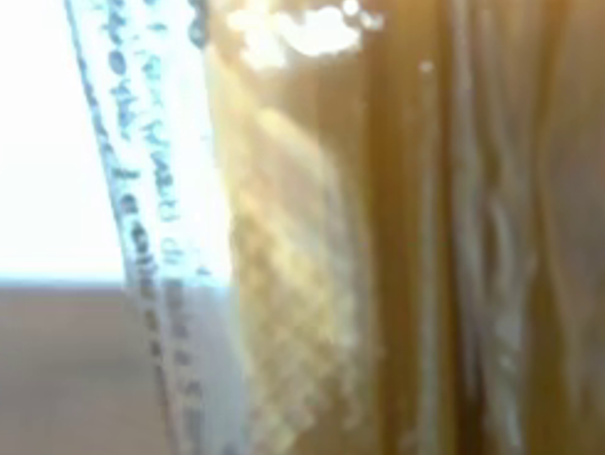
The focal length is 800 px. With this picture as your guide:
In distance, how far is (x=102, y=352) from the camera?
2.111ft

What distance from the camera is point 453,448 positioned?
0.058 meters

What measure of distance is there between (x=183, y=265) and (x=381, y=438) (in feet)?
0.064

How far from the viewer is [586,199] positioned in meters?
0.049

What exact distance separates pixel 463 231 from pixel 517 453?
17mm

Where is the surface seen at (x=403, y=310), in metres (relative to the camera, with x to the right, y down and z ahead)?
(0.007, 0.006, 0.056)

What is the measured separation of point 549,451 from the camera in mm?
55

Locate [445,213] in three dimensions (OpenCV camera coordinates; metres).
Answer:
(0.009, -0.001, 0.053)

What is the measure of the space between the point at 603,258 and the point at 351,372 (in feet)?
0.065

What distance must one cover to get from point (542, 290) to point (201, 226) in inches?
0.99

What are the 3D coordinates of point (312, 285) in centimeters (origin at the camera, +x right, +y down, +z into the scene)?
(0.1, 0.4, 5.8)

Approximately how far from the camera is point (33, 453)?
57.6 cm

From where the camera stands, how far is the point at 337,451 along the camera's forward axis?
0.060m

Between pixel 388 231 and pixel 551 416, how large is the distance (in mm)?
17

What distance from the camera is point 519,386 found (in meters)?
0.054

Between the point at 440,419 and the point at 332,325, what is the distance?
0.010m

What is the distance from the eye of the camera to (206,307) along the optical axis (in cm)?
6.3

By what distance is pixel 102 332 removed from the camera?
2.169 feet
